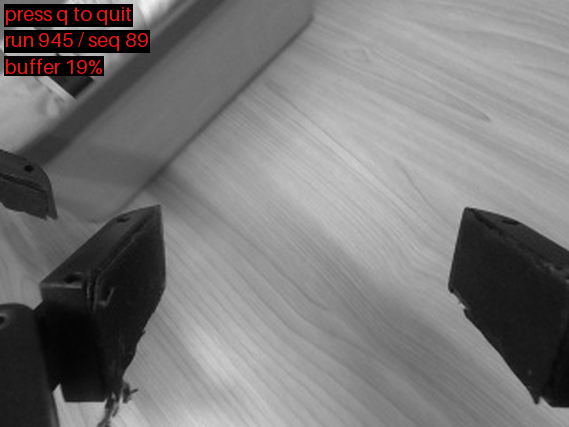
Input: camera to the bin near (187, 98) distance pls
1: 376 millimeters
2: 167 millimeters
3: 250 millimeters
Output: 3
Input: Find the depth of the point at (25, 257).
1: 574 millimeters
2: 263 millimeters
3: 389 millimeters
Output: 2
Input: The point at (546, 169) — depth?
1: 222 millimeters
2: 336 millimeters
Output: 1
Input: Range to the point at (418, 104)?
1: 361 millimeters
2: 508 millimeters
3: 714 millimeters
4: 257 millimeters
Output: 4
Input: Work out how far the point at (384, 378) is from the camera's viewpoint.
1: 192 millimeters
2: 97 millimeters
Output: 1
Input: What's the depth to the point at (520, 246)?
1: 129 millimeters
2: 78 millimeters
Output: 2
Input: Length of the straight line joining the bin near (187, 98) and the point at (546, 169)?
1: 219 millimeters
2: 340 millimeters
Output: 1
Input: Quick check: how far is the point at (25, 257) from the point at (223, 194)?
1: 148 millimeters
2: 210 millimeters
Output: 1
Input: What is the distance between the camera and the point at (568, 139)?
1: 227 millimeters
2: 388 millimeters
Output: 1
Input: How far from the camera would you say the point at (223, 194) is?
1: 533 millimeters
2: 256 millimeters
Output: 2
